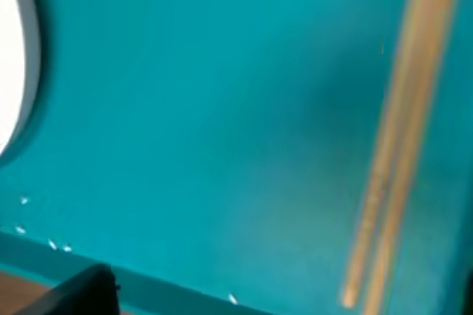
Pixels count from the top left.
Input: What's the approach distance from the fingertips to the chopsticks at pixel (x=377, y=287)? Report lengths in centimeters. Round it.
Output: 10
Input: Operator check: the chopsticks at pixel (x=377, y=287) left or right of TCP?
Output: right
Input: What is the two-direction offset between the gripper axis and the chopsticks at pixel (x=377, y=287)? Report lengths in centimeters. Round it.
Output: 4 to the right, then 9 down
